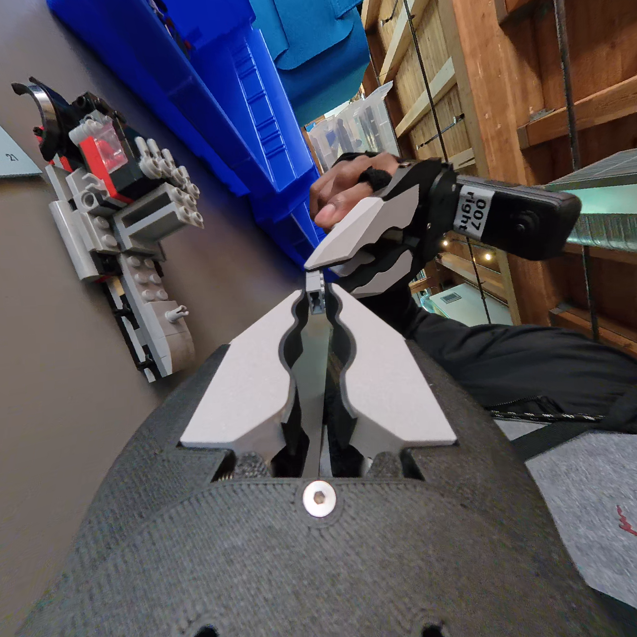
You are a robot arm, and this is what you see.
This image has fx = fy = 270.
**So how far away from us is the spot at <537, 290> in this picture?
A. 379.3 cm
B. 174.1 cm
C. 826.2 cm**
A

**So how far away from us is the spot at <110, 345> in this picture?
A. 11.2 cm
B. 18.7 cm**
A

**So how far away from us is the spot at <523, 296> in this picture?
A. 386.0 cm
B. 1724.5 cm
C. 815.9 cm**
A

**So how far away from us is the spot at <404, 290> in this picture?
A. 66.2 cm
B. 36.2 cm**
B

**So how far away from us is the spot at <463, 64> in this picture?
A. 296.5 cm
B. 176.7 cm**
A

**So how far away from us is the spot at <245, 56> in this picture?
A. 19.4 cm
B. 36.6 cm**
B

